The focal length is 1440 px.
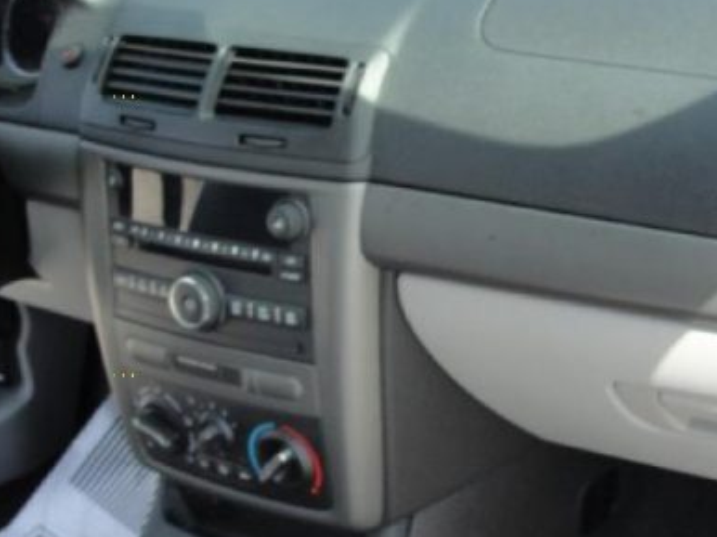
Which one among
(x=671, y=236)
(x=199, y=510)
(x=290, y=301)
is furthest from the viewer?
(x=199, y=510)

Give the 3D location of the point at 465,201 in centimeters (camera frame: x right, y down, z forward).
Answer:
(11, -7, 151)

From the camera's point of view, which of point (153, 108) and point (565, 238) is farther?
point (153, 108)

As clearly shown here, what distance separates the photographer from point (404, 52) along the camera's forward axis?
5.13ft

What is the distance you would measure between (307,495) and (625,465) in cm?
72

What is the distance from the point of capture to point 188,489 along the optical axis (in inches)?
76.6

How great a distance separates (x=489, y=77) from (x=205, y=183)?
373 millimetres

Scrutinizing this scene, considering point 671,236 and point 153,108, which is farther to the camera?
point 153,108

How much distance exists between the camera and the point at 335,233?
1.59 metres

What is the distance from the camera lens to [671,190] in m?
1.37

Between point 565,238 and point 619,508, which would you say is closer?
point 565,238

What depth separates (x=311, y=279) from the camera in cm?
162

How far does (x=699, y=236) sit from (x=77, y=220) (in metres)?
0.93

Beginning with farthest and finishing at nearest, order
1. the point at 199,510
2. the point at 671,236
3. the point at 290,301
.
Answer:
the point at 199,510
the point at 290,301
the point at 671,236

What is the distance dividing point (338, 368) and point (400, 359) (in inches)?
3.3

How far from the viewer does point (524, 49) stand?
150 centimetres

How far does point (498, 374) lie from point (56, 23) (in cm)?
79

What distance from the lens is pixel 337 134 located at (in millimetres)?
1565

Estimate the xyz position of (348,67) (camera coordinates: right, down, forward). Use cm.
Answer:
(-1, -22, 158)

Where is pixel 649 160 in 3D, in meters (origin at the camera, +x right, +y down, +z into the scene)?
(0.28, -0.11, 1.38)

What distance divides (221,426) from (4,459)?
0.91 meters

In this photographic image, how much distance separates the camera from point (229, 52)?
1669 millimetres

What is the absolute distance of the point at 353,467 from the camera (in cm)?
171
